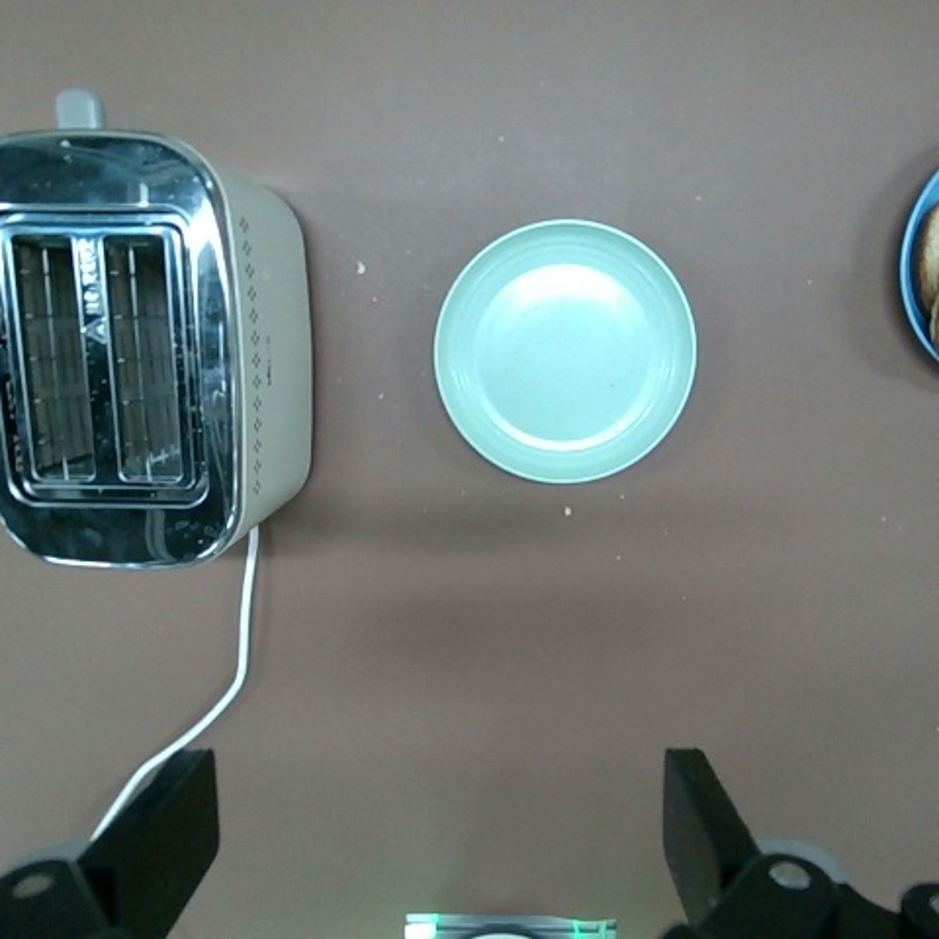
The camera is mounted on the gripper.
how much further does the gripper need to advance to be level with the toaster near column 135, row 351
11.5 inches
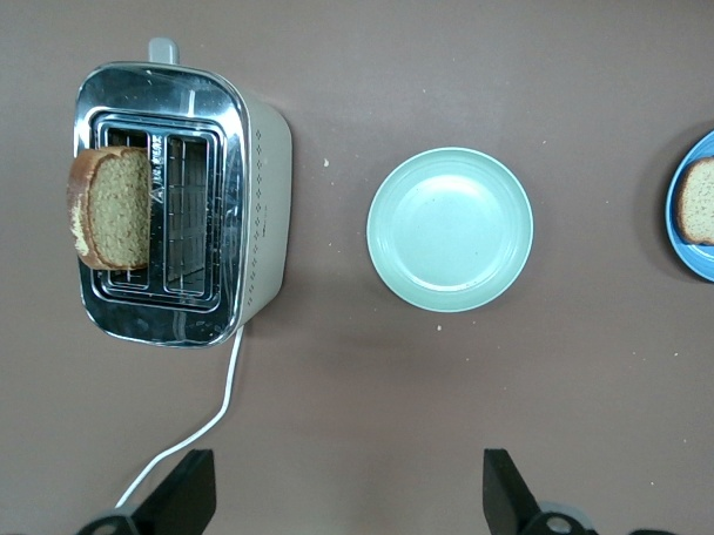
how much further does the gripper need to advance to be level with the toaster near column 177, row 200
10.2 inches
